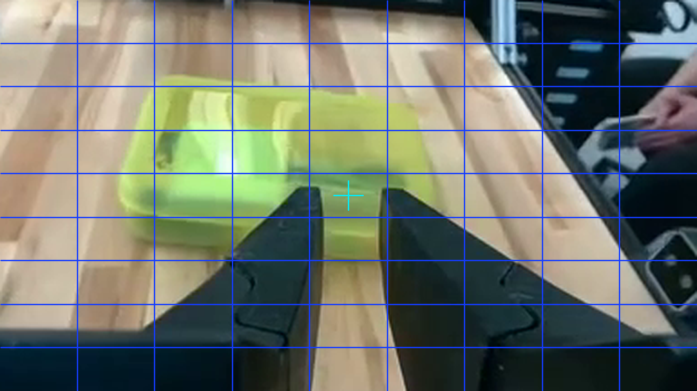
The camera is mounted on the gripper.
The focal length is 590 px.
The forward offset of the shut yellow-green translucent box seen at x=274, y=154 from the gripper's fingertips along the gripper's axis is 292 millimetres.
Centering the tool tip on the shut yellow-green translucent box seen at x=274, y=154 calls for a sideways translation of 34 millimetres left.
